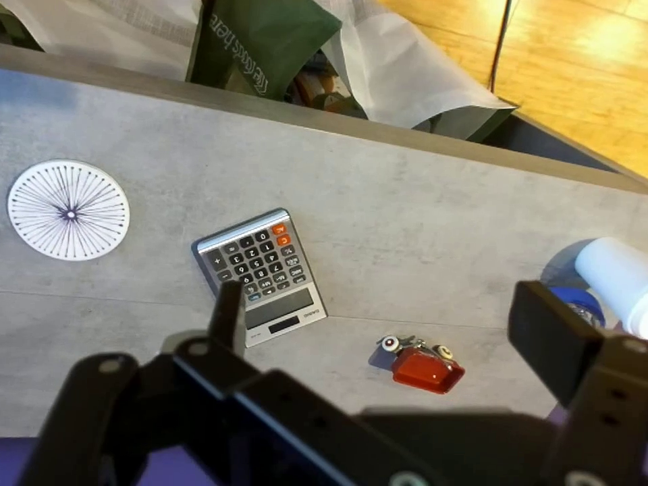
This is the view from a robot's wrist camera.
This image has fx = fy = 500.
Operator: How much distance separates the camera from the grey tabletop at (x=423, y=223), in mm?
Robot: 557 mm, roughly.
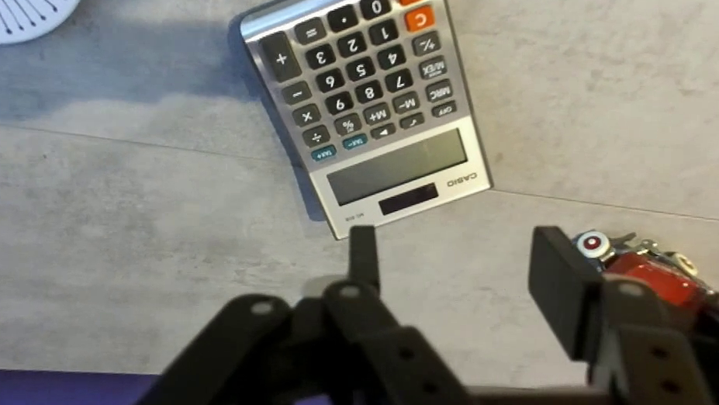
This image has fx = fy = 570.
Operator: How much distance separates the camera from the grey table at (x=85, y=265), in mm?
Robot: 372 mm, roughly.
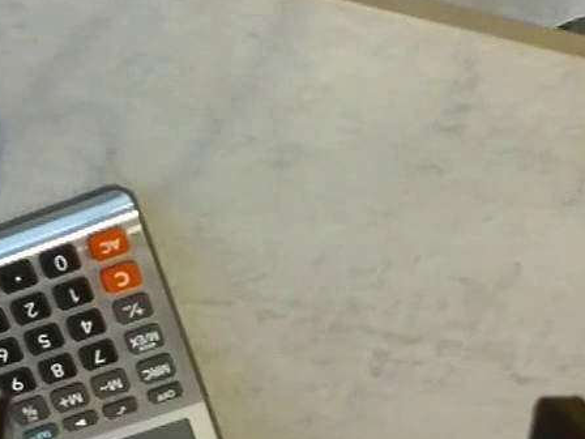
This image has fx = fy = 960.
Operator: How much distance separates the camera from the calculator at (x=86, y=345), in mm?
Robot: 356 mm, roughly.
